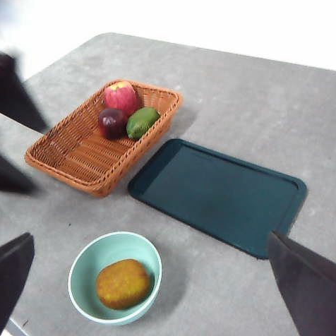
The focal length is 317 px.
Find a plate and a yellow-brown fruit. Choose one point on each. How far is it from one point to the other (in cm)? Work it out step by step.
Plate: at (219, 197), depth ≈ 52.6 cm
Yellow-brown fruit: at (122, 283), depth ≈ 40.7 cm
Difference across the image ≈ 17.9 cm
Depth difference = 52.6 − 40.7 = 11.9 cm
Total distance = √(difference across the image² + depth difference²) = √(17.9² + 11.9²) = 21.5 cm
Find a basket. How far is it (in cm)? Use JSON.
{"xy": [82, 156], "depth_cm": 63.5}
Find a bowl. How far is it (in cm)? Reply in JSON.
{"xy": [84, 268], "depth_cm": 43.6}
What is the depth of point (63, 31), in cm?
116.3
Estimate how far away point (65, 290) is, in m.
0.460
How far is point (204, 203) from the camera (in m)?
0.522
